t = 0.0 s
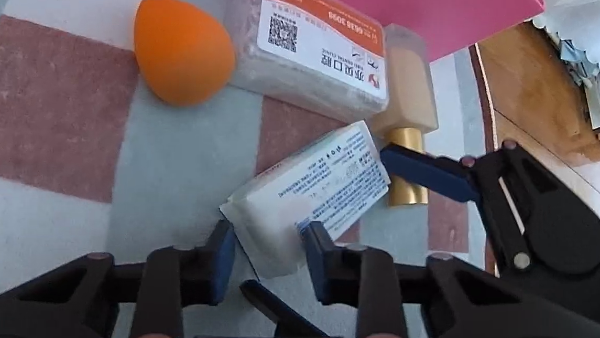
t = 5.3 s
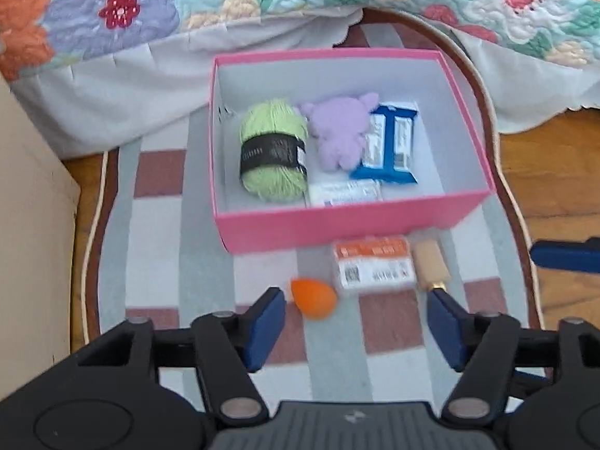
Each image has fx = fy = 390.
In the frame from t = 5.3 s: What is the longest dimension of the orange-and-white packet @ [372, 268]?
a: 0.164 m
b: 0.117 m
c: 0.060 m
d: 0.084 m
d

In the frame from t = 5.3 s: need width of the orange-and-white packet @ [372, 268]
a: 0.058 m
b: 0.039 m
a

